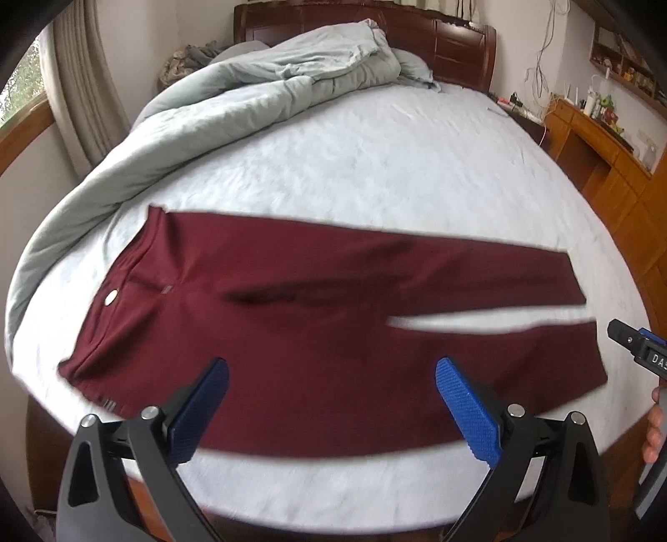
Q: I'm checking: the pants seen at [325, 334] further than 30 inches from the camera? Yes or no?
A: No
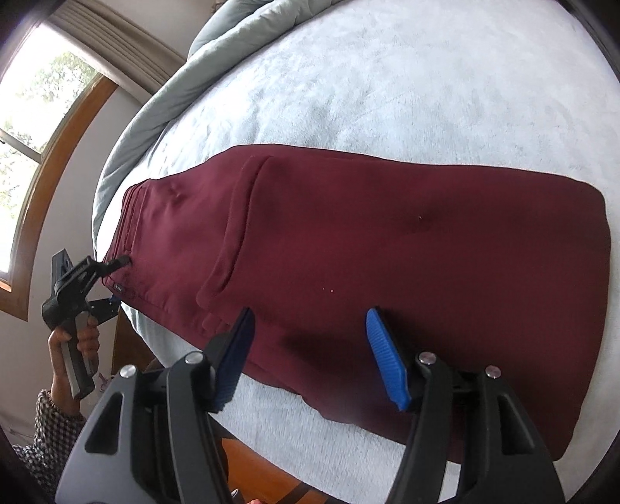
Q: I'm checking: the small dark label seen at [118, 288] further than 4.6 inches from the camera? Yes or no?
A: Yes
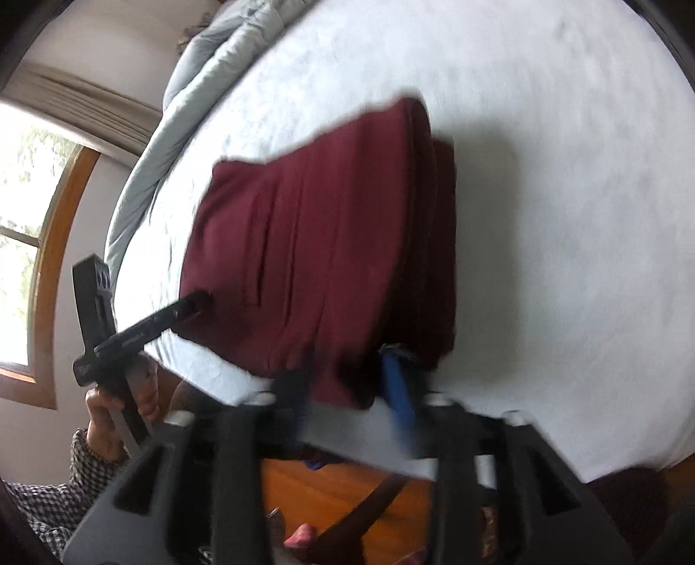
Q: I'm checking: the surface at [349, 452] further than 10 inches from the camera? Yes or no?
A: No
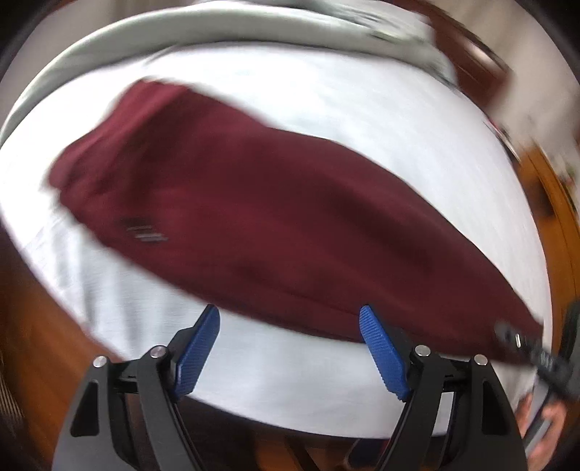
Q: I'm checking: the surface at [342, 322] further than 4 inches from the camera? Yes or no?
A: Yes
